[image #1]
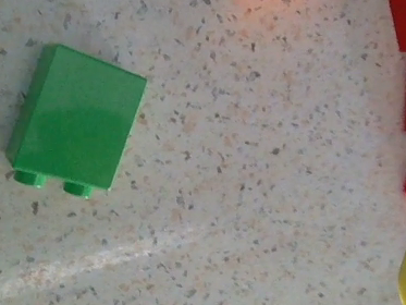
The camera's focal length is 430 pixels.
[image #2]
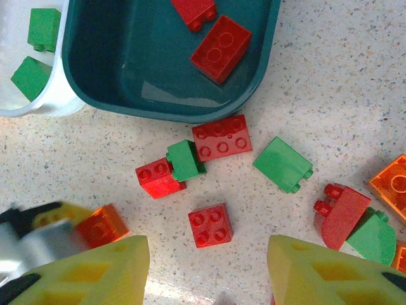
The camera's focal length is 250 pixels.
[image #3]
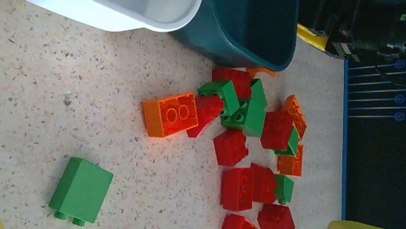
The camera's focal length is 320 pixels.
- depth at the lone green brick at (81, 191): 8.8 inches
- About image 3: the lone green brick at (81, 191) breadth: 1.4 inches
